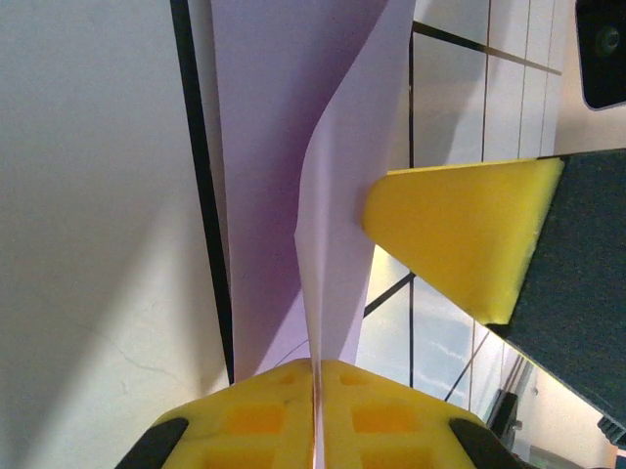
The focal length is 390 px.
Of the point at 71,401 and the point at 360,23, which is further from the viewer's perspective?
the point at 360,23

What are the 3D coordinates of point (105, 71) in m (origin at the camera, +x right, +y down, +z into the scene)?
(-0.034, -0.027, 0.063)

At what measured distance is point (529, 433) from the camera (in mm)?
621

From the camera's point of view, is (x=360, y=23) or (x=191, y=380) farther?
(x=360, y=23)

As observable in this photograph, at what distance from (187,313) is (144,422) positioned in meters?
0.02

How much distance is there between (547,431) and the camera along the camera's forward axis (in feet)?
2.04

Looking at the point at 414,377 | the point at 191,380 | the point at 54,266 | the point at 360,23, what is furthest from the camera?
the point at 414,377

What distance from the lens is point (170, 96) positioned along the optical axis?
0.238ft

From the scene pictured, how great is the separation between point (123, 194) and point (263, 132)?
37mm

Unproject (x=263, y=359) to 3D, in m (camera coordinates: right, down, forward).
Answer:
(-0.013, 0.032, 0.102)

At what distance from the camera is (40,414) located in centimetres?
6.2

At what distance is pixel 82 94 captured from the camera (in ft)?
0.20

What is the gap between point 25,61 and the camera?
0.180 ft

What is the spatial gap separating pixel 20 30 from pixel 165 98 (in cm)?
2.3

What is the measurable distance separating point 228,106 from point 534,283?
2.84 inches

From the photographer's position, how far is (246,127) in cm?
8.8

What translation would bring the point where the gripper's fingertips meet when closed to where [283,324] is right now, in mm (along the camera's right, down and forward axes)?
(-9, -10, 13)

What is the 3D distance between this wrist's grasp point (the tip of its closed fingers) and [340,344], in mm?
27

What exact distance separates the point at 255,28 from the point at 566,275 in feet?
0.27

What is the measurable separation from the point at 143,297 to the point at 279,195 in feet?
0.14

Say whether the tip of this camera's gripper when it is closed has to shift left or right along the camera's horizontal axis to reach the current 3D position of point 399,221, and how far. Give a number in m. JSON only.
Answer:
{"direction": "right", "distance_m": 0.020}

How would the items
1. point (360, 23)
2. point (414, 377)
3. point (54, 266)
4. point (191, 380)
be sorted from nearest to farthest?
point (54, 266) < point (191, 380) < point (360, 23) < point (414, 377)

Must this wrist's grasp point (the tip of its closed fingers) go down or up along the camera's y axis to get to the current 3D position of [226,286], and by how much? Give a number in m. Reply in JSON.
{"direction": "up", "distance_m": 0.023}

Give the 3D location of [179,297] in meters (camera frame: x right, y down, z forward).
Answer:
(-0.027, 0.013, 0.080)

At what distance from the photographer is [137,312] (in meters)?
0.07

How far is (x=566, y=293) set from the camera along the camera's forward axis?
0.238 ft
